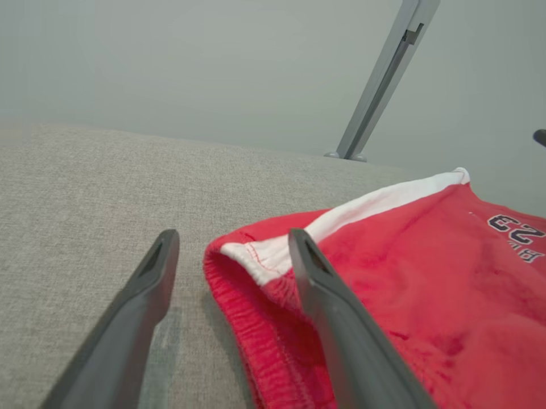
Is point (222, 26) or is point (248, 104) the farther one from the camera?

point (248, 104)

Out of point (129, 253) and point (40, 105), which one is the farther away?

point (40, 105)

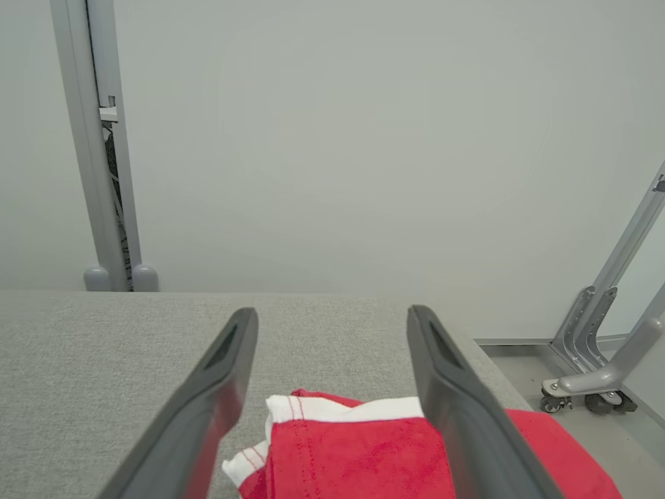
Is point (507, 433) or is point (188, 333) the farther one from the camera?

point (188, 333)

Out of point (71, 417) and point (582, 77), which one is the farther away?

point (582, 77)

